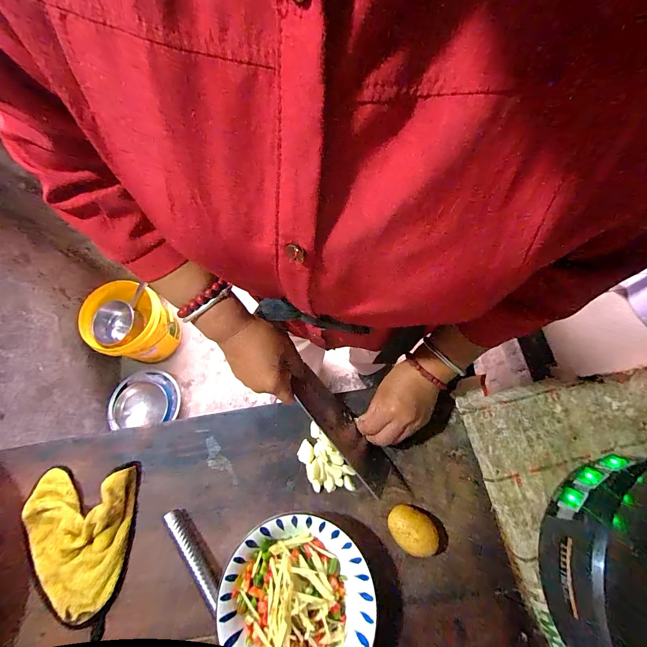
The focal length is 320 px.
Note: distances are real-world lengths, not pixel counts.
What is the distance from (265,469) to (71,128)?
0.43 m

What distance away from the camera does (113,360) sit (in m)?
1.22

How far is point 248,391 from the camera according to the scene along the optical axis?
49.30 inches

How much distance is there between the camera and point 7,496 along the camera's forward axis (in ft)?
1.46

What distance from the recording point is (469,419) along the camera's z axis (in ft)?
1.43

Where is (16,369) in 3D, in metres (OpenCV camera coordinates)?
(-0.840, 0.126, 0.867)

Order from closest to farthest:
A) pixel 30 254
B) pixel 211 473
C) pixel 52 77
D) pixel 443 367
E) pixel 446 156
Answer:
pixel 446 156, pixel 52 77, pixel 443 367, pixel 211 473, pixel 30 254

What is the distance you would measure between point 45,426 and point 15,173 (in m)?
0.69

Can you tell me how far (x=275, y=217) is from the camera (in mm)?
170

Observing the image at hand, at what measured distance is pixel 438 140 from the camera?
13.0 cm

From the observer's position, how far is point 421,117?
0.13 m

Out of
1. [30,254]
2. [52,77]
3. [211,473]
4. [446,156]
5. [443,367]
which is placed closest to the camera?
[446,156]

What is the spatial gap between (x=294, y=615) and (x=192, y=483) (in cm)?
20.8

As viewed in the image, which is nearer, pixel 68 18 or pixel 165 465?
pixel 68 18

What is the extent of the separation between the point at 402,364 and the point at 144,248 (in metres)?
0.33

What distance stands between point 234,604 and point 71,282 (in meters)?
1.14

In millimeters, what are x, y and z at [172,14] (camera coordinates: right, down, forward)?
(-57, -117, 120)

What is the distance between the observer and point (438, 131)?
129mm

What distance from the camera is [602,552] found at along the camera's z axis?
296 millimetres

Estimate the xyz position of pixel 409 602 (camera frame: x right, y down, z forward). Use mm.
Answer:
(108, 350, 398)

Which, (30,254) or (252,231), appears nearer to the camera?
(252,231)

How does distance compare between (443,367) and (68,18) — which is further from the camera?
(443,367)
